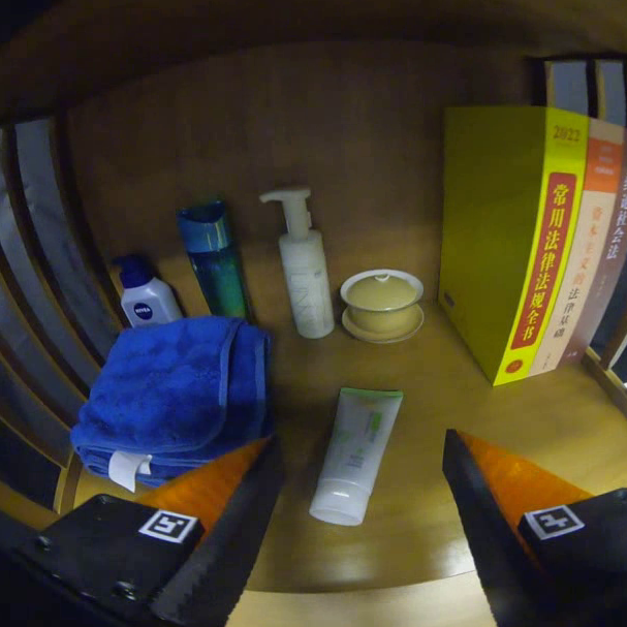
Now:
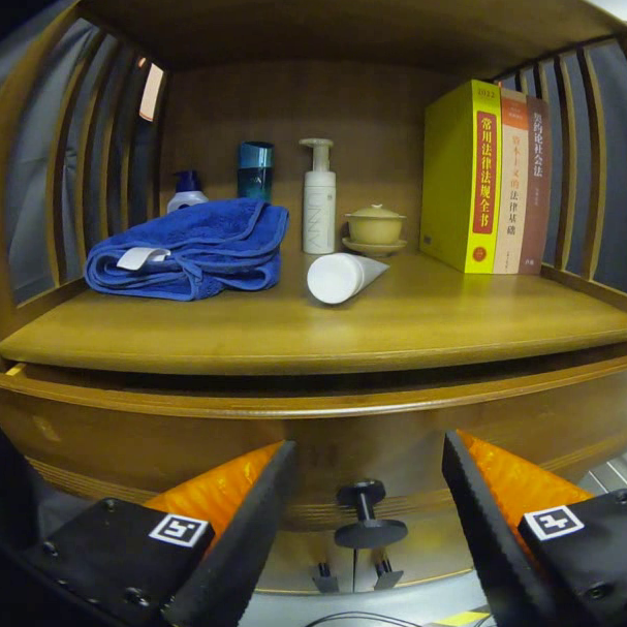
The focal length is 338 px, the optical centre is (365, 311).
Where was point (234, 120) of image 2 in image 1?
[165, 169]
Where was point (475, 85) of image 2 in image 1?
[551, 119]
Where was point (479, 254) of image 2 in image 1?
[515, 366]
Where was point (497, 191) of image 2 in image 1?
[553, 295]
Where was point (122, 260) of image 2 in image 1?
[111, 474]
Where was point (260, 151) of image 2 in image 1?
[211, 227]
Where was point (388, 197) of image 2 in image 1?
[394, 244]
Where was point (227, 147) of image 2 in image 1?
[165, 207]
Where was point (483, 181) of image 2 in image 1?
[539, 287]
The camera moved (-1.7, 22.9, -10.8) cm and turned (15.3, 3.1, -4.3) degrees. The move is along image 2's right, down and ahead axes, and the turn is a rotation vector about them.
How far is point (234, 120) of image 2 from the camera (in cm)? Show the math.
Same point in image 1: (165, 169)
Lens distortion: too large to triangulate
Depth ≈ 42.1 cm
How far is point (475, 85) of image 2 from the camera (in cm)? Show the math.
Same point in image 1: (551, 119)
Lens distortion: too large to triangulate
Depth ≈ 30.7 cm
